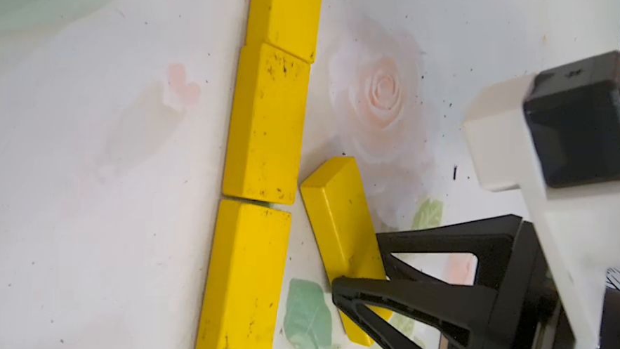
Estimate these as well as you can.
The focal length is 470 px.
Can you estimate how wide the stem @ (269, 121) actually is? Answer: 0.032 m
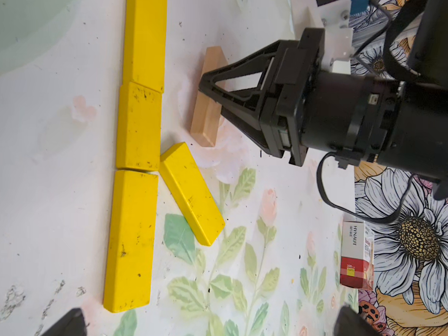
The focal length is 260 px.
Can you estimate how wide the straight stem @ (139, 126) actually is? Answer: 0.031 m
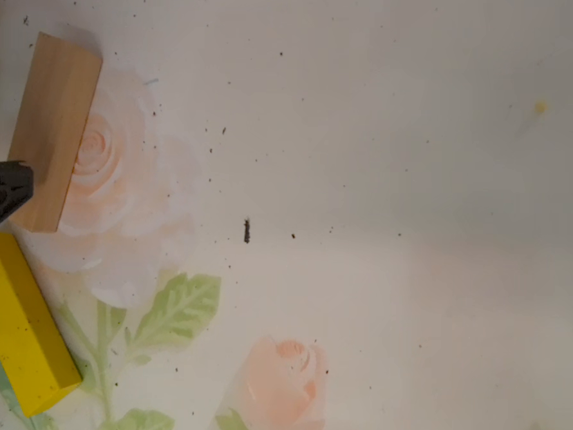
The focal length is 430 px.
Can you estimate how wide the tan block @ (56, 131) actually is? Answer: 0.037 m
